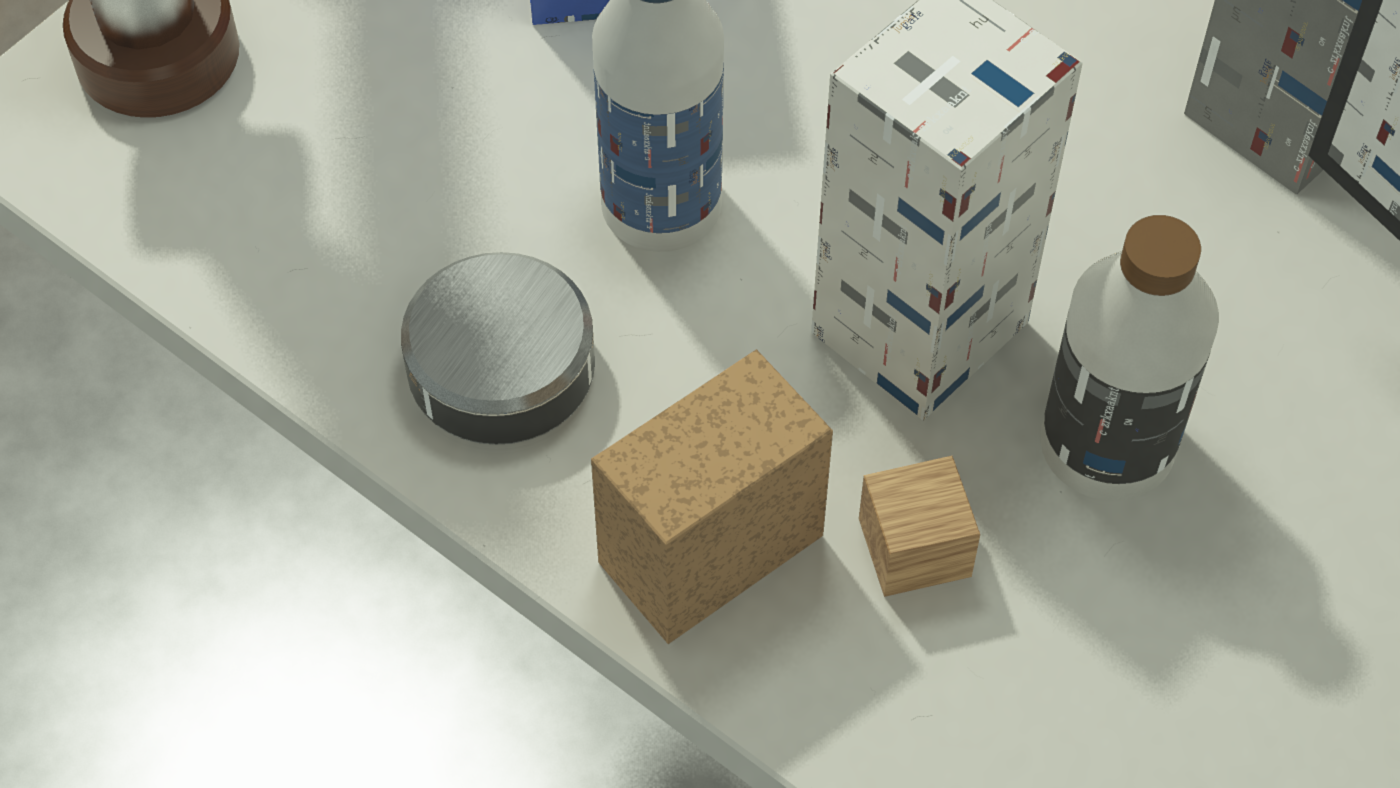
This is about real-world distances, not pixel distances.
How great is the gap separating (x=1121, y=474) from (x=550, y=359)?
25.2 centimetres

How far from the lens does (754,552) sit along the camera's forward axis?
103.8 cm

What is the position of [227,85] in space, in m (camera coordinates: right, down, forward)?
(-0.230, -0.150, 1.207)

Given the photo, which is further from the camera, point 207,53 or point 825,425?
point 207,53

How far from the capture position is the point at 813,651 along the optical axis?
104.8 centimetres

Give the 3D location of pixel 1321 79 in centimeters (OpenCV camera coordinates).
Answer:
(27.8, -14.1, 110.6)

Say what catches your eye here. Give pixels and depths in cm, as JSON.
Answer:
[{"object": "bottle", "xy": [1130, 363], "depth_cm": 99.6}, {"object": "can", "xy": [498, 348], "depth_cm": 108.6}]

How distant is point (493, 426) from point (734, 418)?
13.2 cm

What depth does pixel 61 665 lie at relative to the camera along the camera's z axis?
6.490 feet

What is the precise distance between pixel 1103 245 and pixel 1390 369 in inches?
5.59

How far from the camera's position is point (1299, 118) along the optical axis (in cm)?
113.5

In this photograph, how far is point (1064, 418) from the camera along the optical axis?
1.06 m

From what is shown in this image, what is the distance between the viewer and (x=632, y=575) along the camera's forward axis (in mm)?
1036

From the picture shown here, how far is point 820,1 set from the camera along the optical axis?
1.24 m

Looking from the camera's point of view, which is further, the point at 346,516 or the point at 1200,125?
the point at 346,516

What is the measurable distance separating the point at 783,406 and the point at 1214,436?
21.9 cm

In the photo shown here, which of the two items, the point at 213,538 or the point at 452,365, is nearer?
the point at 452,365

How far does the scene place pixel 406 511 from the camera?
1.09m
